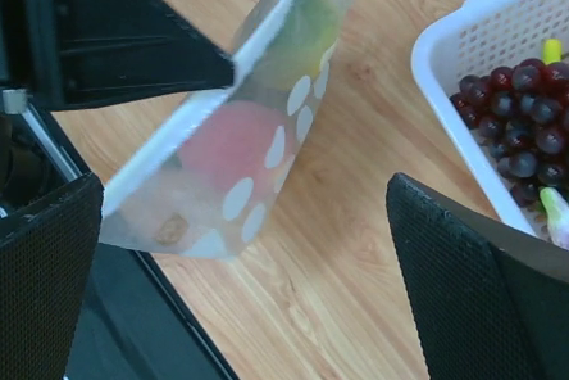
Left or right of the gripper: the white basket at (x=551, y=0)?
=> Right
How far in front of the tool tip does the white basket at (x=551, y=0) sit along the tool axis, ignoring sideways offset?
=> 9.9 in
